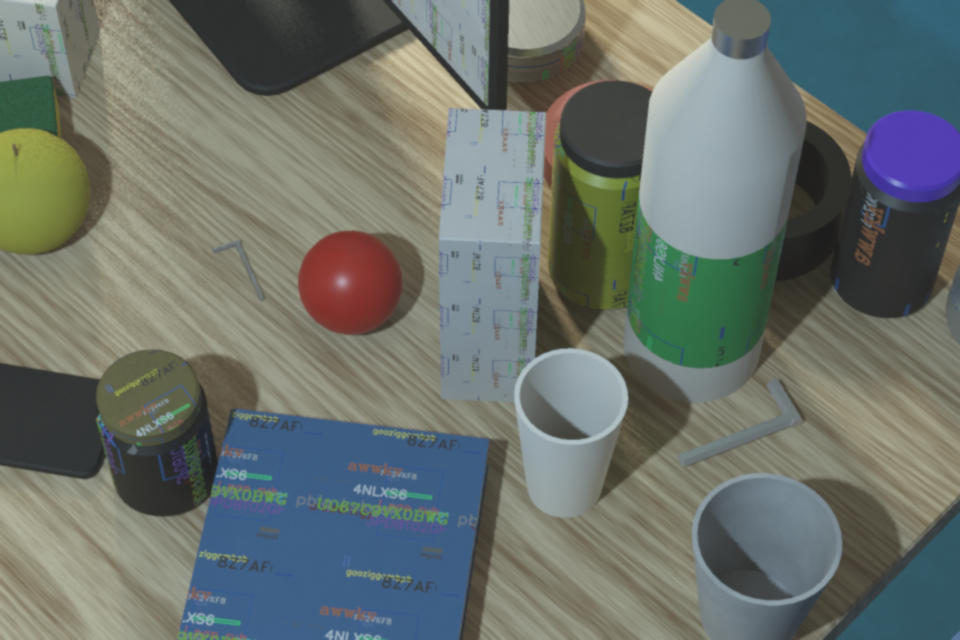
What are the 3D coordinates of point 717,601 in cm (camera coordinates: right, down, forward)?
(13.3, 15.8, 123.7)

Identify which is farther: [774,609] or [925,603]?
[925,603]

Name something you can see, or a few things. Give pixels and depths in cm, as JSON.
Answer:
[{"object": "cup", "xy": [568, 411], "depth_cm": 133.3}]

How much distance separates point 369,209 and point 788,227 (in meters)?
0.280

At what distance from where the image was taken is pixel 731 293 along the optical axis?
129.5cm

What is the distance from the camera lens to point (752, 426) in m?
1.374

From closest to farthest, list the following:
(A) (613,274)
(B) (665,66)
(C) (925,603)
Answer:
(A) (613,274), (B) (665,66), (C) (925,603)

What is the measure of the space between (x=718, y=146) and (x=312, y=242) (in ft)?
1.190

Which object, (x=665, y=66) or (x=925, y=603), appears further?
(x=925, y=603)

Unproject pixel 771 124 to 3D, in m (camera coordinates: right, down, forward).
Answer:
(0.158, -0.106, 1.193)

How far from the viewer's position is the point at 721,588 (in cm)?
121.5

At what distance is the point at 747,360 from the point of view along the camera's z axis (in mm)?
1375

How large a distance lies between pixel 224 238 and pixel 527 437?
299mm

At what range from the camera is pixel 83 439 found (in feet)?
4.477

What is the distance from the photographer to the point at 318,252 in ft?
4.534

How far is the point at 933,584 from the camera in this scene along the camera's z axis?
7.201 ft

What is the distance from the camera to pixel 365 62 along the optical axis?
155.0cm

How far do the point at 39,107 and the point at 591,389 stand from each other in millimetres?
443
